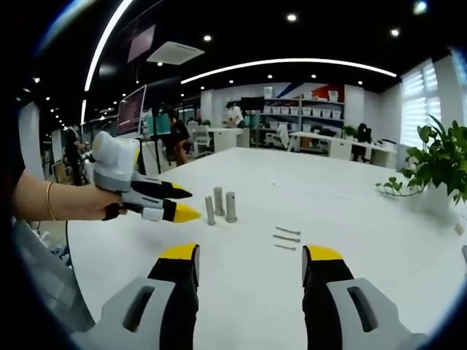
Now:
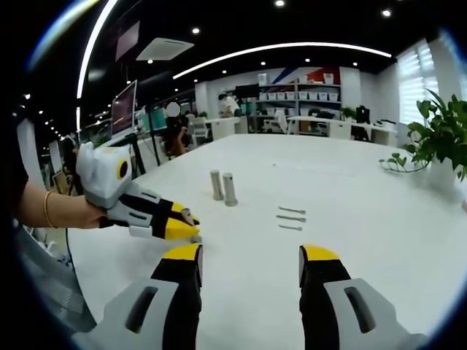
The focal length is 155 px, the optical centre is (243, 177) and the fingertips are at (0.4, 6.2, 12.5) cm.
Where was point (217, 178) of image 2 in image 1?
[219, 195]
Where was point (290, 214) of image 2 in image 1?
[286, 235]
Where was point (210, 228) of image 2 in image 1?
[209, 242]
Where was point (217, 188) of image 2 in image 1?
[218, 204]
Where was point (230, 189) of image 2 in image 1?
[231, 207]
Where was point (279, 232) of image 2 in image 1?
[275, 251]
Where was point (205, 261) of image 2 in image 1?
[202, 264]
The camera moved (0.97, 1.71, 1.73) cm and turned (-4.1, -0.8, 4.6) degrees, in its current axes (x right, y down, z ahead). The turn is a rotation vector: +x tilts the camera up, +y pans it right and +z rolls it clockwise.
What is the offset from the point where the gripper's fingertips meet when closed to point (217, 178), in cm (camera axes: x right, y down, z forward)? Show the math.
Same point in image 1: (219, 195)
Lens distortion: small
With the camera's turn undone = (219, 195) rotated by (4.1, 0.8, -4.6) degrees = (222, 186)
Parallax in y = 186 - 178 = 8 px, too small to triangulate
Depth ≈ 31.6 cm
Right of the camera = (x - centre x) × depth / focal length = (217 - 243) × 31.6 / 155 = -5.3 cm
Down from the camera = (y - centre y) × depth / focal length = (178 - 177) × 31.6 / 155 = 0.2 cm
From the fingertips = (right, down, depth) - fingertips = (-5.3, 0.2, 31.6) - (0.4, 6.2, 12.5) = (-5.7, -6.0, 19.1) cm
Would the fingertips close on that exact spot? no
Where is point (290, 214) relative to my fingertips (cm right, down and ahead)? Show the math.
Same point in image 1: (286, 235)
Lens distortion: small
With the camera's turn undone = (286, 235) rotated by (4.1, 0.8, -4.6) degrees = (291, 219)
Parallax in y = 219 - 214 = 5 px, too small to triangulate
Depth ≈ 26.6 cm
Right of the camera ≈ 8.6 cm
Down from the camera ≈ 6.7 cm
From the fingertips = (right, down, depth) - fingertips = (8.6, 6.7, 26.6) - (0.4, 6.2, 12.5) = (8.2, 0.5, 14.1) cm
Would the fingertips close on that exact spot? no
